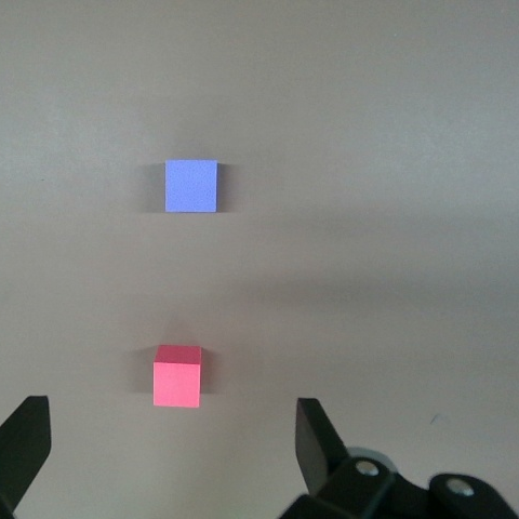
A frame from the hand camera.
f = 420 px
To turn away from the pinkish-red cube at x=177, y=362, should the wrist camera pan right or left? Right.
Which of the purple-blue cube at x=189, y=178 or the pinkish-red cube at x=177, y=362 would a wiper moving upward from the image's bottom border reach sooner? The pinkish-red cube.
